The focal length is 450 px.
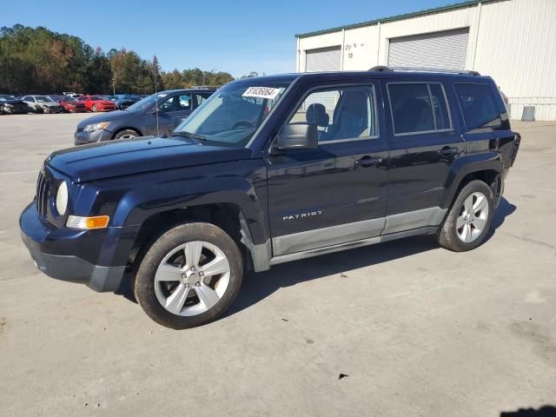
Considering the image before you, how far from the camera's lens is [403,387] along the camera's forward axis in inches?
106

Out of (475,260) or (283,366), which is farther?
(475,260)

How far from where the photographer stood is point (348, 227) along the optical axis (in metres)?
3.89

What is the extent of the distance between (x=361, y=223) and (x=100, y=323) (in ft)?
7.47

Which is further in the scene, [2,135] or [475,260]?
[2,135]

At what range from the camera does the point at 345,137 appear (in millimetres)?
3840

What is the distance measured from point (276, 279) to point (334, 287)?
555 mm

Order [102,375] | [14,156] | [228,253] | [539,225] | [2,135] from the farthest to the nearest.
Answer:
[2,135] → [14,156] → [539,225] → [228,253] → [102,375]

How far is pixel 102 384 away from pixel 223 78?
74769 mm

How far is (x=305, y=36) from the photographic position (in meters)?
36.1

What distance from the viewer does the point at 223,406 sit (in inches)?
99.4

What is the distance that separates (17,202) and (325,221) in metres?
5.33

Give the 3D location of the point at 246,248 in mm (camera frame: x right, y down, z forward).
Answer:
(-258, 328, 3648)

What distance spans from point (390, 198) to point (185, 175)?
1916 millimetres

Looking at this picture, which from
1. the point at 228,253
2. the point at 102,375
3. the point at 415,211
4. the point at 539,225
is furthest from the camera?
the point at 539,225

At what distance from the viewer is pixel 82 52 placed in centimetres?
7925

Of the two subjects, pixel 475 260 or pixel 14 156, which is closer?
pixel 475 260

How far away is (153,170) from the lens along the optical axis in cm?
306

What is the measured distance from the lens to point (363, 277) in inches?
166

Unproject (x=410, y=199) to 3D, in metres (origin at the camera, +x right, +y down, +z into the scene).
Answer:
(1.24, -0.09, 4.21)

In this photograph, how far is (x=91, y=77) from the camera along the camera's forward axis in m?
75.9

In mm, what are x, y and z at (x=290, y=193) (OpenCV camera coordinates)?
(99, -119, 3514)

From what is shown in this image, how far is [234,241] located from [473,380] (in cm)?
191
